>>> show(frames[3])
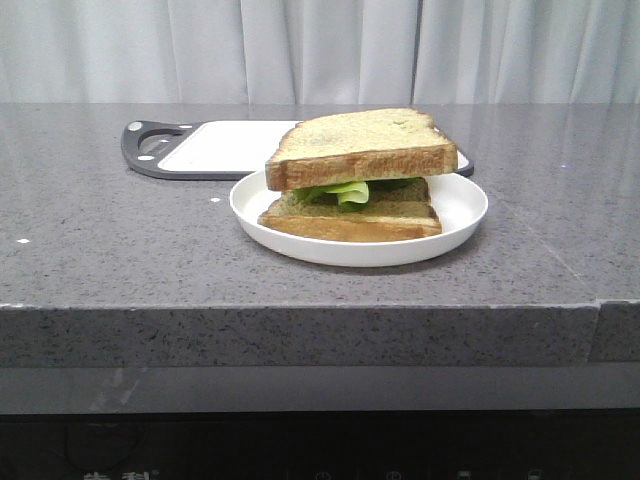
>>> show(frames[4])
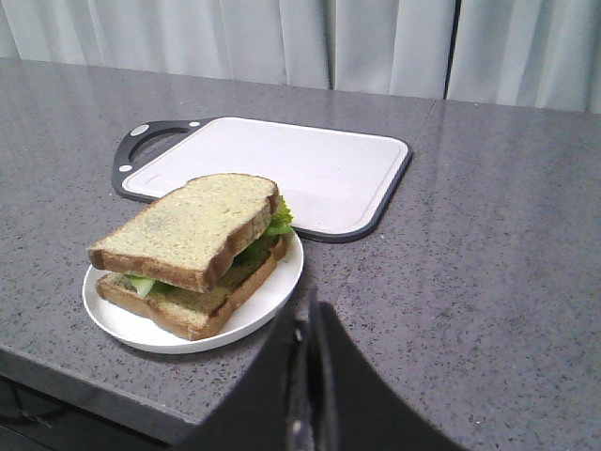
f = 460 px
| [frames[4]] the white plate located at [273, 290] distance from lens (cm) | 38.6 |
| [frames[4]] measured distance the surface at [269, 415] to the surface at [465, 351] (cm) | 29.8 |
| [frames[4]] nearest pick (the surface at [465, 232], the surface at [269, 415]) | surface at [269, 415] |
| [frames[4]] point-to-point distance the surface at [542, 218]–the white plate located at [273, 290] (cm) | 28.2 |
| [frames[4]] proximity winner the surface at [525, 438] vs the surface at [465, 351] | surface at [525, 438] |
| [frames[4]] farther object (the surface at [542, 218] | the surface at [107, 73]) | surface at [107, 73] |
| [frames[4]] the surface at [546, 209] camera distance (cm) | 48.0 |
